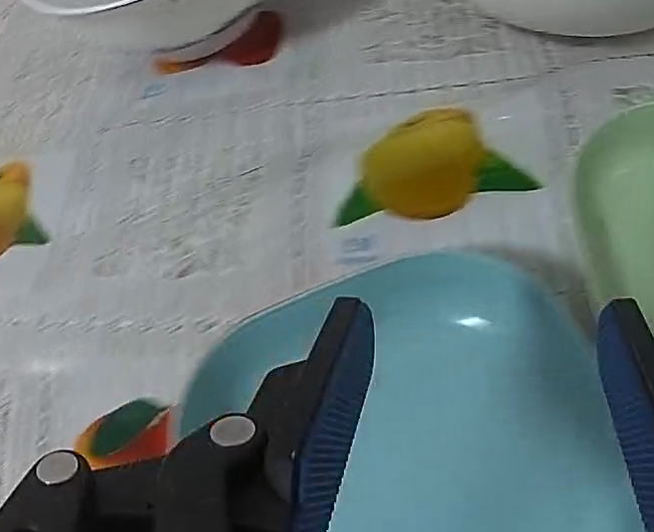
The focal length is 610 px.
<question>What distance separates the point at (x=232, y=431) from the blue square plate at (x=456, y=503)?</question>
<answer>I get 13.2 centimetres.</answer>
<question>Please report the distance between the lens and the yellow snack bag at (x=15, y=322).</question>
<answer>I can't find the yellow snack bag in this picture.</answer>
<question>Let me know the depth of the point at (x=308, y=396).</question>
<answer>I'd estimate 9.2 centimetres.</answer>
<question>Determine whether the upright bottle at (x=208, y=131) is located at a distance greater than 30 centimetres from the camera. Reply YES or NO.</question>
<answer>I can't answer that: there isn't an upright bottle in the photo.</answer>
